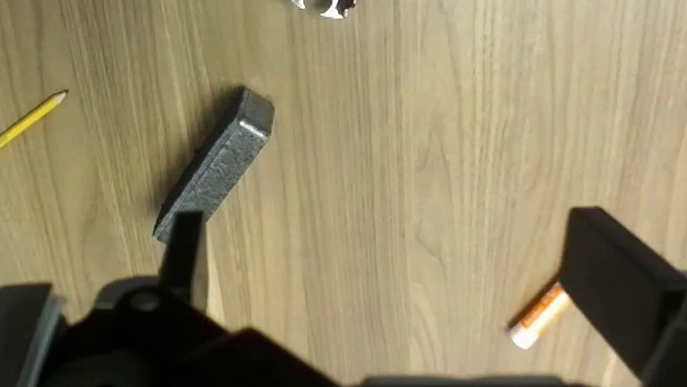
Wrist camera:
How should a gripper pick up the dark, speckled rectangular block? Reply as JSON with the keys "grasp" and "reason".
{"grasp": "close the fingers across its two long sides, near the middle", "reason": "the block is narrower that way, and a central hold helps keep it balanced"}
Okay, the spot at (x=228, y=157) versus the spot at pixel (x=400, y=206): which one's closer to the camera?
The spot at (x=228, y=157).
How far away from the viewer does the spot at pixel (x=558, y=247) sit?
55.8 cm.
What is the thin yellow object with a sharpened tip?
It is a pencil.
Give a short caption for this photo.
Small items scattered on a wooden surface
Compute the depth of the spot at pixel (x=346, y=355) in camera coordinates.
62.1 cm.
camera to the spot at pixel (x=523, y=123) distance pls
49.5 cm.
